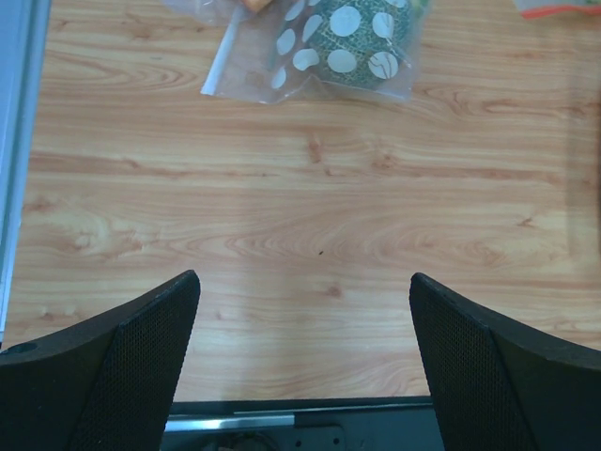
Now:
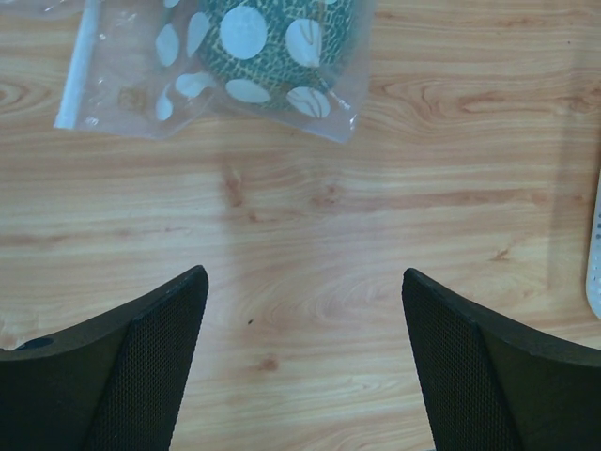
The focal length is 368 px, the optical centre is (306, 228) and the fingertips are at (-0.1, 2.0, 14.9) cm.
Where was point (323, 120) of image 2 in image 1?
[391, 80]
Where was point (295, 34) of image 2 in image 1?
[378, 19]
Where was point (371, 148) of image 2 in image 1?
[417, 131]
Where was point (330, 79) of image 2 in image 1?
[397, 50]
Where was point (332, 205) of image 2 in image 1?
[388, 169]
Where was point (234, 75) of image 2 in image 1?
[335, 49]
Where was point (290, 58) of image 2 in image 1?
[373, 37]
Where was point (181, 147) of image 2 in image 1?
[280, 118]
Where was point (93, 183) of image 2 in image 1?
[215, 137]
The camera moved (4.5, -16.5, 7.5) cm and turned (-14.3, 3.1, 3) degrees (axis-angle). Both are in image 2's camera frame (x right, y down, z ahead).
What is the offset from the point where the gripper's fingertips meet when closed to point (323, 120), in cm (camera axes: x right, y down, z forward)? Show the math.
Same point in image 1: (391, 80)
Lens distortion: small
Corrected for the turn = (391, 80) rotated by (14.3, -3.1, -3) degrees = (370, -43)
Parallax in y = -43 − 120 = -163 px
Pixels from centre = -43 − 228 = -271 px
Depth = (focal length × move down − pixels from centre × move ahead) ÷ parallax = (368 × (-16.5) − (-271) × 7.5) ÷ (-163) = (-6072 − (-2032.5)) ÷ (-163) = -4039.5 ÷ (-163) = 24.8 cm
Right of the camera = (x − centre x) × depth ÷ focal length = (323 − 306) × 24.8 ÷ 368 = 1.1 cm
Down from the camera = (y − centre y) × depth ÷ focal length = (120 − 228) × 24.8 ÷ 368 = -7.3 cm
From the fingertips = (right, down, depth) − fingertips = (1.1, -7.3, 24.8) − (-0.1, 2.0, 14.9) = (1.2, -9.3, 9.9) cm
If I closed now, would that point be between the fingertips? no
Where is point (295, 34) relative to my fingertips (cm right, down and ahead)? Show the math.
Same point in image 1: (378, 19)
Lens distortion: small
Corrected for the turn = (378, 19) rotated by (14.3, -3.1, -3) degrees = (354, -127)
Parallax in y = -127 − 34 = -161 px
Pixels from centre = -127 − 228 = -355 px
Depth = (focal length × move down − pixels from centre × move ahead) ÷ parallax = (368 × (-16.5) − (-355) × 7.5) ÷ (-161) = (-6072 − (-2662.5)) ÷ (-161) = -3409.5 ÷ (-161) = 21.2 cm
Right of the camera = (x − centre x) × depth ÷ focal length = (295 − 306) × 21.2 ÷ 368 = -0.6 cm
Down from the camera = (y − centre y) × depth ÷ focal length = (34 − 228) × 21.2 ÷ 368 = -11.2 cm
From the fingertips = (right, down, depth) − fingertips = (-0.6, -11.2, 21.2) − (-0.1, 2.0, 14.9) = (-0.5, -13.2, 6.3) cm
If I closed now, would that point be between the fingertips? no
